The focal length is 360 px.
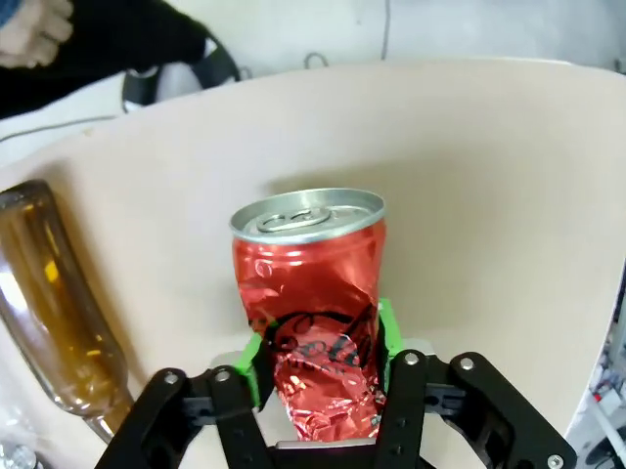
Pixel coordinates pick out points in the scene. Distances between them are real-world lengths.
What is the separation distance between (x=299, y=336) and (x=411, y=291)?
2.32 inches

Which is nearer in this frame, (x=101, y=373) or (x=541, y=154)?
(x=541, y=154)

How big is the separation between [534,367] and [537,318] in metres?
0.03

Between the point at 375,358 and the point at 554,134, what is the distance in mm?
120

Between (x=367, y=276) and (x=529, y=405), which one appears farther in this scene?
(x=367, y=276)

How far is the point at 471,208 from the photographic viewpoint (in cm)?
13.9

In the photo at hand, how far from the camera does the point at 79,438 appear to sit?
0.26 meters

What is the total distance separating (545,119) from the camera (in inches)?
4.72

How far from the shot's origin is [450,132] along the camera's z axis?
0.430 feet

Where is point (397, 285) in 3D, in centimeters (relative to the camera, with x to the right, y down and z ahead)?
(4.1, 1.8, 15.5)

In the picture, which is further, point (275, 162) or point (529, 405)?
point (275, 162)

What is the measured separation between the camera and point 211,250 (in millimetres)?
166

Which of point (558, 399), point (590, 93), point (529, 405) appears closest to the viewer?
point (529, 405)

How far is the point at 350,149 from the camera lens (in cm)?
14.1

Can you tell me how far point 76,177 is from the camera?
0.17 m

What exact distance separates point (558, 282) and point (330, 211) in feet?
0.38

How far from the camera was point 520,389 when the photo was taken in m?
0.16

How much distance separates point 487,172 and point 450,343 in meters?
0.08

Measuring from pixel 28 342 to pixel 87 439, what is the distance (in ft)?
0.53

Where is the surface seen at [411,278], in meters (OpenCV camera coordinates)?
(0.046, 0.015, 0.152)

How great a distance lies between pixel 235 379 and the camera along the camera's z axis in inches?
4.02

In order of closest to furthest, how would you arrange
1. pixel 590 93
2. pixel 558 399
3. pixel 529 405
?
pixel 529 405 → pixel 590 93 → pixel 558 399

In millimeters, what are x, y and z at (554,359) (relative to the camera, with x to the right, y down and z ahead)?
(131, 60, 149)
